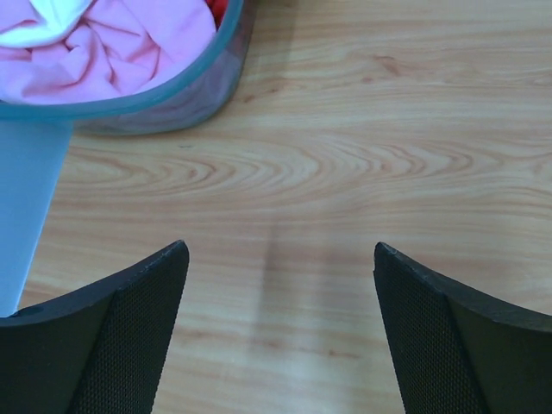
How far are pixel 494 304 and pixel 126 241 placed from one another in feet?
0.846

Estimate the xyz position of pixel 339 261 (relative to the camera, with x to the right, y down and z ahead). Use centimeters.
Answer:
(3.8, 3.5, 22.3)

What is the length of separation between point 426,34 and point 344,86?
0.074m

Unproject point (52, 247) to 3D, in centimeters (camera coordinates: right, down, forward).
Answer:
(-19.9, 3.3, 28.8)

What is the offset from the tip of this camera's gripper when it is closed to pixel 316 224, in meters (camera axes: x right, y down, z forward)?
(0.026, -0.010, 0.086)

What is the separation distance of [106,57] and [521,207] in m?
0.317

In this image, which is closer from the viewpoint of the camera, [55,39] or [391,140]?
[391,140]

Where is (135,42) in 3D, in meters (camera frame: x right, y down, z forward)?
(-0.114, -0.130, 0.260)

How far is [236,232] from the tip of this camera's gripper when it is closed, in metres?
0.104

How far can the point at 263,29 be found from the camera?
0.987 ft

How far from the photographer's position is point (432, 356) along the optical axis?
0.092 metres

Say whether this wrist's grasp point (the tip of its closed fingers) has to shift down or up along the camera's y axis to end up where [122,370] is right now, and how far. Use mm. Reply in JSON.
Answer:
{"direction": "down", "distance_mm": 23}

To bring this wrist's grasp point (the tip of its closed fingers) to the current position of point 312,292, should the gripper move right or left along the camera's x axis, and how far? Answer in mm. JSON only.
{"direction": "right", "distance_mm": 21}

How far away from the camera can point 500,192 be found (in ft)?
0.691

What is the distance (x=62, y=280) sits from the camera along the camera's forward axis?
27.5 centimetres

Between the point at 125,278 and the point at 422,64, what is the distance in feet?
0.820

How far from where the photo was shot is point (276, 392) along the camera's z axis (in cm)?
20.9

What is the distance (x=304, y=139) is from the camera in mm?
257

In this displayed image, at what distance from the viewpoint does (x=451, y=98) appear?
9.33 inches

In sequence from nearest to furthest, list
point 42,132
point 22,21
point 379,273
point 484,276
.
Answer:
point 379,273, point 484,276, point 22,21, point 42,132

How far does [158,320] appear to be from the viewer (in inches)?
4.55

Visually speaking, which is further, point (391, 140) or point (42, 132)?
point (42, 132)

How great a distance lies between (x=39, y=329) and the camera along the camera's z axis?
2.37 inches

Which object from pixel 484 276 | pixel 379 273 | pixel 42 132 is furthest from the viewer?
pixel 42 132

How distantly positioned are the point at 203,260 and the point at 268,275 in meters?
0.051

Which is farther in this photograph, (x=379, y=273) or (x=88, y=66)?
(x=88, y=66)

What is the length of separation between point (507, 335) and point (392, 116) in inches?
8.20
